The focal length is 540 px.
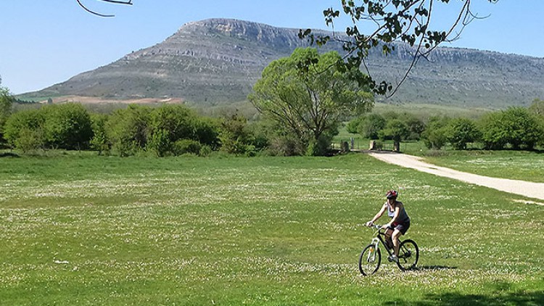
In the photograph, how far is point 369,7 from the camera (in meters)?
9.23

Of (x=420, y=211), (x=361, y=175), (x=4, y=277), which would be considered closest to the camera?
(x=4, y=277)

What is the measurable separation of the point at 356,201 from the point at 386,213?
2588mm

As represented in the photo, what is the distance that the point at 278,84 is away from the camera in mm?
77562

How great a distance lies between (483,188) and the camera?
38594mm

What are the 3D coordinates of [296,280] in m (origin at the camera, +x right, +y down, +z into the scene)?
(0.62, 3.27, 13.88)

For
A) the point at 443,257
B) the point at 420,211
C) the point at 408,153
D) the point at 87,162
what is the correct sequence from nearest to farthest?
the point at 443,257 → the point at 420,211 → the point at 87,162 → the point at 408,153

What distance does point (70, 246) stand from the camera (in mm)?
19625

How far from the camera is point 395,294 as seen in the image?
11.6 metres

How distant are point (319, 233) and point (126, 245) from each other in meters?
7.91

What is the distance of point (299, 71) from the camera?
995cm

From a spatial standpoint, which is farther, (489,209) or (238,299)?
(489,209)

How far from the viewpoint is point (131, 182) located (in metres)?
45.4

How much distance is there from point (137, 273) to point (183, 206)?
16.5 m

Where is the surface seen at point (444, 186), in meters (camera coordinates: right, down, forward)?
(13.04, 2.55, 40.97)

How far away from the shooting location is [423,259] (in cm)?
1681

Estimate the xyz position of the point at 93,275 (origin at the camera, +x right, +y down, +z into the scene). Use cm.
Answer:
(-489, 336, 1479)

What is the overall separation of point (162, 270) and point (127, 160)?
55.2 meters

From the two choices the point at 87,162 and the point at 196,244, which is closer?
the point at 196,244

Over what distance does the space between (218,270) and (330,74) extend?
62.0 meters

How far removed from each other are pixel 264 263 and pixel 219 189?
24.1 m

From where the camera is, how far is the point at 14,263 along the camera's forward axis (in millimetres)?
16703

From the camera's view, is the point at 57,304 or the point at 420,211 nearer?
the point at 57,304
